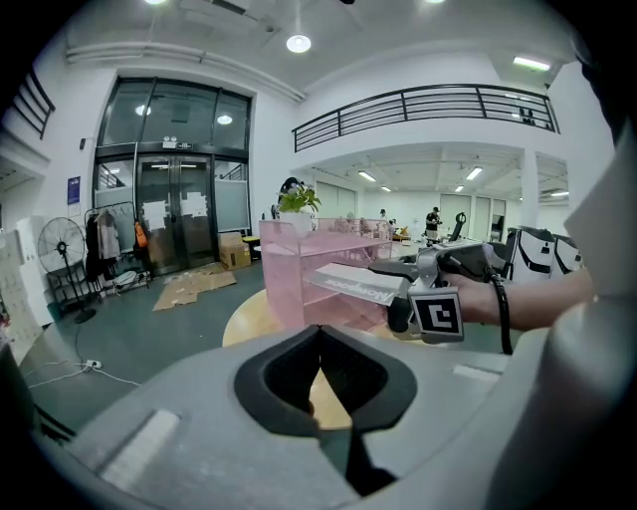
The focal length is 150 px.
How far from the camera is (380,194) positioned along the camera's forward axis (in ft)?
21.97

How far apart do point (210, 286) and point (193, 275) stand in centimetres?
79.3

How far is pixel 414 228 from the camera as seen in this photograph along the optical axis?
6162mm

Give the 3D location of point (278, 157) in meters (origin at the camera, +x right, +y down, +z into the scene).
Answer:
(-1.044, -2.590, 3.587)

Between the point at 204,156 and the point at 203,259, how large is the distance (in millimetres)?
2318

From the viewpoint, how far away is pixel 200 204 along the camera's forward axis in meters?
2.70

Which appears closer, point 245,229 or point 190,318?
point 190,318

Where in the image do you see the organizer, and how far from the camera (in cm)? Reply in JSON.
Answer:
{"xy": [290, 268], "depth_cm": 25.3}

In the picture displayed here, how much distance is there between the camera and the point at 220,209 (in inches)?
121.58

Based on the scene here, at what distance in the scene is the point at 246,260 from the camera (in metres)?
3.01

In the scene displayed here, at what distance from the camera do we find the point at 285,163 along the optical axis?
378.2 cm

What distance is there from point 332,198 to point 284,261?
6066mm

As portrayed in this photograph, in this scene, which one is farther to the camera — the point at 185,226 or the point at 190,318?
the point at 185,226

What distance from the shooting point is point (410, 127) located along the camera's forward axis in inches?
76.85

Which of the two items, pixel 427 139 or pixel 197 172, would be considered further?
pixel 197 172

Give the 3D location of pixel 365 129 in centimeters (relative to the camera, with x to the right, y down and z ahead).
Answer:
(99.4, -251.8, 246.1)

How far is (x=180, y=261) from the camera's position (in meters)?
2.56

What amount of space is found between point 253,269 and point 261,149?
293.5cm

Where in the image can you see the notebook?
(353, 283)
